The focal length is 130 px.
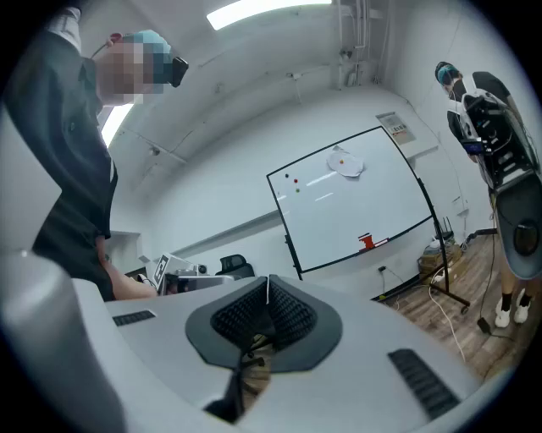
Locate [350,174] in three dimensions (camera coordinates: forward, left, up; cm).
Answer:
(90.5, -62.9, 32.3)

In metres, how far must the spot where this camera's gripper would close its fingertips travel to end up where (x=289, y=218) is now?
0.949

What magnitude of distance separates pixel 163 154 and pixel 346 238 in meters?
2.805

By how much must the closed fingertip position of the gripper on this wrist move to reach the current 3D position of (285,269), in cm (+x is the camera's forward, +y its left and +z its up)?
(137.0, -18.1, -60.7)

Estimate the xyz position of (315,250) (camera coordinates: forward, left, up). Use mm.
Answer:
(944, -341, -278)

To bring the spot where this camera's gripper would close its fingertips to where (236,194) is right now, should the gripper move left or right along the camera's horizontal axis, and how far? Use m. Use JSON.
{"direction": "left", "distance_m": 0.462}

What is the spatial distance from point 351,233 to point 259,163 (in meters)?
1.380

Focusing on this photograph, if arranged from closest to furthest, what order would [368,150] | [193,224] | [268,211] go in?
[368,150]
[268,211]
[193,224]

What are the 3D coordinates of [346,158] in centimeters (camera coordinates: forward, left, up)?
(92.4, -62.6, 47.0)

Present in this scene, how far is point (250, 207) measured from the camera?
1600 millimetres

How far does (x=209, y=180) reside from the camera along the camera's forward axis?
1.859m

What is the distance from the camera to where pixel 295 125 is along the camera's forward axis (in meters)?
1.610

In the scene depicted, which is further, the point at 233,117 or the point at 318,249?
the point at 233,117

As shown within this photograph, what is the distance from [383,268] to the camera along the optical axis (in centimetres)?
114.9

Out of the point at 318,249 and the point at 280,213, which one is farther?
the point at 280,213

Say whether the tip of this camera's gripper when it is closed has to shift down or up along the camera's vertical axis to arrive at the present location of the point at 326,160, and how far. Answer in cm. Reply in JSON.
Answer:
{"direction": "up", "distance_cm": 51.8}

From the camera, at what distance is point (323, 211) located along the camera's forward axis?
3.135 ft

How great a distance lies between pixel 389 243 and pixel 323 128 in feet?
5.589

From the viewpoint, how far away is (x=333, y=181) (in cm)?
95.1

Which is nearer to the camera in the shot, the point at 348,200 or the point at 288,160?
the point at 348,200

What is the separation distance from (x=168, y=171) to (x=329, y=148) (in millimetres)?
2763

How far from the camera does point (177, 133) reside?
157.3cm

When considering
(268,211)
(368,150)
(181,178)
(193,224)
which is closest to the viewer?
(368,150)

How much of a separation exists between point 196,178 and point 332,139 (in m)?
2.157

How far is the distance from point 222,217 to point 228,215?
0.334ft

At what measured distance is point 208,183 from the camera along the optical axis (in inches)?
73.13

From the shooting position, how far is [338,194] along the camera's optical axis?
92.9cm
